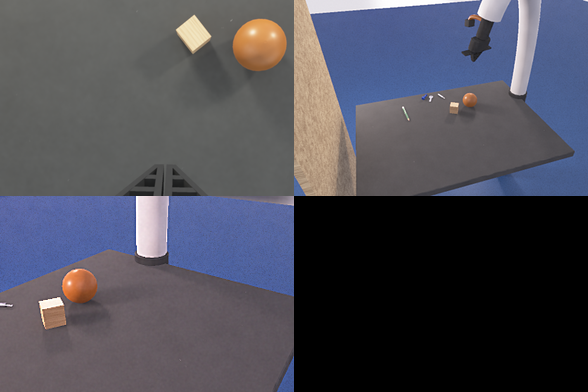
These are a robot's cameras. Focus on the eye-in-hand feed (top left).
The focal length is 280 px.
**distance left right from fingers to the block?**
It's 27mm to the right.

**My fingers vs the ball: how far apart, left to right?**
Approximately 103mm to the right.

**From the tips of the fingers, how far forward along the approach axis is the ball?**
Around 238mm to go.

**Robot, how far up or down in your own frame do you need to shift to line up with the block?**
It's 31mm up.

**The block: still ahead of the fingertips after they advance 400mm in the direction they face? Write 1 for yes and 0 for no.**
0

